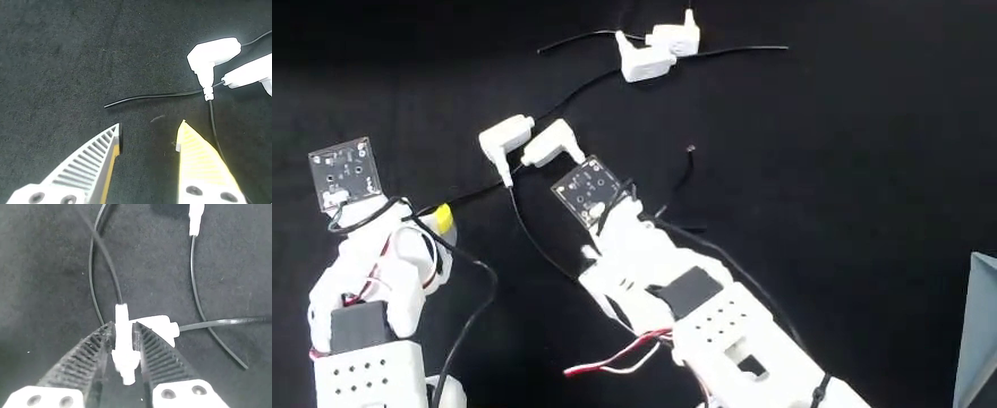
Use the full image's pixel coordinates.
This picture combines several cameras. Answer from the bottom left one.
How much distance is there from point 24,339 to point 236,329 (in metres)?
0.181

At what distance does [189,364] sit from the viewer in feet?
0.297

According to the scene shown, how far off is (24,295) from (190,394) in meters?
0.152

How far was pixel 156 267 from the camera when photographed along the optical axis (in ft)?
0.557

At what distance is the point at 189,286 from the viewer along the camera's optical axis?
16.9 cm

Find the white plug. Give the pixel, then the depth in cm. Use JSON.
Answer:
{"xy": [124, 344], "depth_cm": 12.2}

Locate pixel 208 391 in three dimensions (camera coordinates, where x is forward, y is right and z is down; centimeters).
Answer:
(7.5, 2.9, 3.4)

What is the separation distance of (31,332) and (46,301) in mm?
28

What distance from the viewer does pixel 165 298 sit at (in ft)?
0.550

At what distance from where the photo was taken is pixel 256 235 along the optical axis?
175 millimetres

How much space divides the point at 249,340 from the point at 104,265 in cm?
14.1

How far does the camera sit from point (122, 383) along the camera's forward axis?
0.162 m

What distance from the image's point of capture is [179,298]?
0.551 feet

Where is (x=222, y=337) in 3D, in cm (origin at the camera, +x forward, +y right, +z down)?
(16.6, 7.7, 2.9)

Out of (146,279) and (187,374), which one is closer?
(187,374)

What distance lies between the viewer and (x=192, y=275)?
0.167 metres

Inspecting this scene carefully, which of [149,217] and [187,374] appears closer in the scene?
[187,374]
